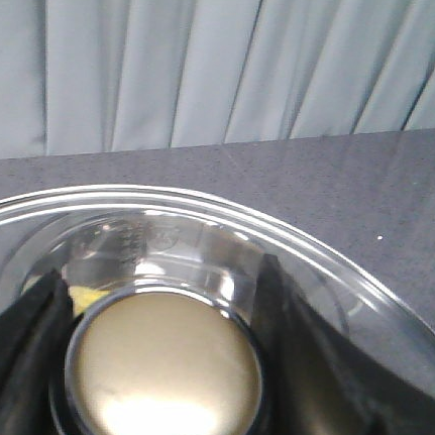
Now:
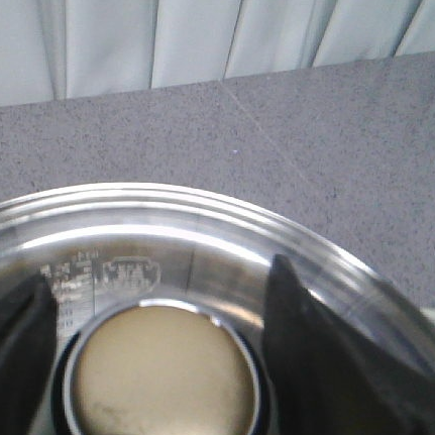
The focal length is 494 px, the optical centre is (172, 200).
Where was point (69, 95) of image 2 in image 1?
[113, 149]
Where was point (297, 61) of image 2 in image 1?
[277, 134]
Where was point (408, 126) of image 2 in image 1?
[356, 182]
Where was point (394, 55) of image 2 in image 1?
[352, 133]
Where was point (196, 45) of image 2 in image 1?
[203, 119]
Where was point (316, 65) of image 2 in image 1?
[291, 137]
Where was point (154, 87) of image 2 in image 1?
[173, 147]
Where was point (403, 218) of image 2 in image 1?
[343, 239]
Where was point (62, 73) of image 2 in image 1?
[110, 133]
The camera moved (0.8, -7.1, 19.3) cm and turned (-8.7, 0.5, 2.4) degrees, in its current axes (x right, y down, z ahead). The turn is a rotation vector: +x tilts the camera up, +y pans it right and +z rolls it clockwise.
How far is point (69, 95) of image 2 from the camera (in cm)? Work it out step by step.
Same point in image 1: (113, 149)
Lens distortion: small
Corrected for the turn = (113, 149) rotated by (8.7, -0.5, -2.4) degrees = (103, 74)
Shift in x = 103 - 69 = 34 px
Pixels from centre = 103 - 172 = -69 px
Depth = (focal length × move right - pixels from centre × move ahead) / shift = (494 × 0.8 - (-69) × 19.3) / 34 = (395.2 - (-1331.7)) / 34 = 1726.9 / 34 = 50.8 cm
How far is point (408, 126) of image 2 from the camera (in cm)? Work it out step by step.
Same point in image 1: (356, 182)
Lens distortion: small
Corrected for the turn = (356, 182) rotated by (8.7, -0.5, -2.4) degrees = (352, 98)
Shift in x = 352 - 408 = -56 px
Pixels from centre = 352 - 172 = 180 px
Depth = (focal length × move right - pixels from centre × move ahead) / shift = (494 × 0.8 - 180 × 19.3) / (-56) = (395.2 - 3474) / (-56) = -3078.8 / (-56) = 55.0 cm
